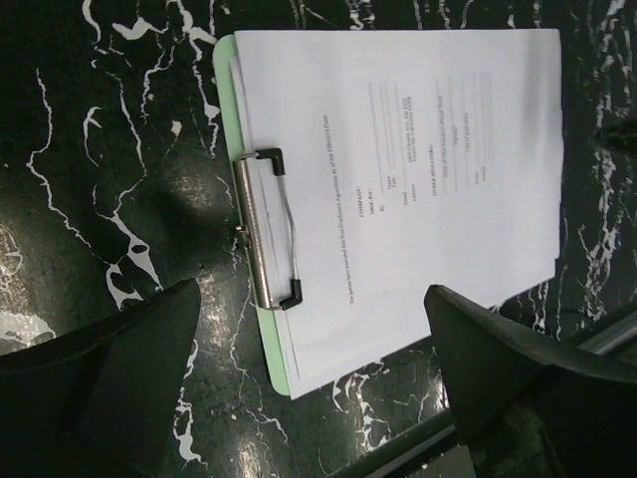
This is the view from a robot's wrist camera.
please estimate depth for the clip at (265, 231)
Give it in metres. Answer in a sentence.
I'd say 0.231 metres.
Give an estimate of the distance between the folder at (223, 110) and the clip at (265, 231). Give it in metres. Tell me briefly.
About 0.071 metres apart.
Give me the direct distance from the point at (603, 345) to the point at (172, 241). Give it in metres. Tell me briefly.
Somewhere around 0.510 metres.
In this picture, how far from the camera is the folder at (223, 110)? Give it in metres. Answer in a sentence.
The depth is 0.210 metres.
